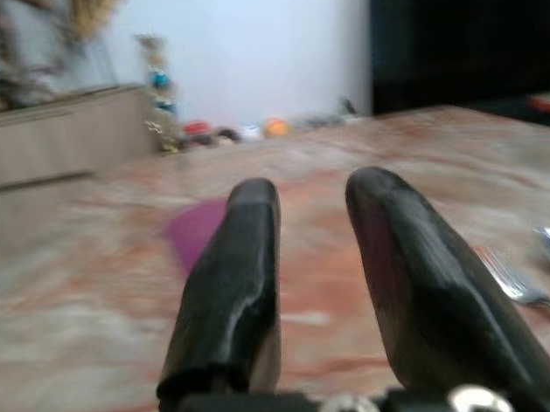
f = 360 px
Q: Depth of the surface at (x=48, y=189) from the viewer?
A: ~91 cm
Q: I'm trying to figure out if the surface at (x=366, y=133) or the surface at (x=299, y=230) is closer to the camera. Which?
A: The surface at (x=299, y=230)
Q: I want the one farther from the camera, the surface at (x=314, y=326) or the surface at (x=275, y=147).
A: The surface at (x=275, y=147)
Q: What distance is the surface at (x=533, y=228) from the camera at?
A: ~34 cm
